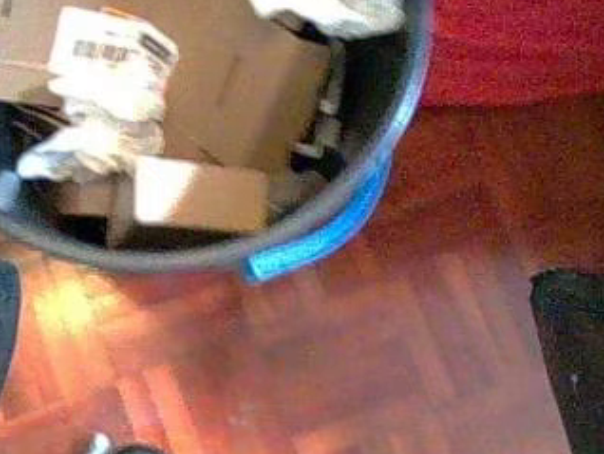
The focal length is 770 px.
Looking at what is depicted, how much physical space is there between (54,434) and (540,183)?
48.3 cm

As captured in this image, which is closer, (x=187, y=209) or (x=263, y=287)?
(x=187, y=209)

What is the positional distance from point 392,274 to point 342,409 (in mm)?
125

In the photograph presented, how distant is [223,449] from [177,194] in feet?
0.93

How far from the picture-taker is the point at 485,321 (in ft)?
2.23

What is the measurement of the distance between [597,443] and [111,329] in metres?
0.59

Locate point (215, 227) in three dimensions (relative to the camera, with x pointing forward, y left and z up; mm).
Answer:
(440, 51, 0)

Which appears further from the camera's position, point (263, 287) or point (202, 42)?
point (263, 287)

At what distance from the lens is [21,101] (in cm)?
50.0

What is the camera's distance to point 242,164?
49.4cm

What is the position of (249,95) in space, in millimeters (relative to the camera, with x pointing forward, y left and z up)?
(489, 34, 84)

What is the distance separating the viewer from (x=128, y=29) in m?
0.51

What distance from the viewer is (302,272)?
0.67 metres

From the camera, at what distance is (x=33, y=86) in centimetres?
50.1

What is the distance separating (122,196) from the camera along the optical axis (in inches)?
18.47

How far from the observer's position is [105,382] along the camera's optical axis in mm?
637

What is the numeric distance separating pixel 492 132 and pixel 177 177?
36.5 cm

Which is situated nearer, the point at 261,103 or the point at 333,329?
the point at 261,103

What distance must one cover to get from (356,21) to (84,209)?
224mm

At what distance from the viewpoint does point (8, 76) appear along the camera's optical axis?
489 mm

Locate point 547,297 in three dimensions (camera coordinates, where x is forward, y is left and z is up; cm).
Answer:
(10.0, -3.2, -0.9)
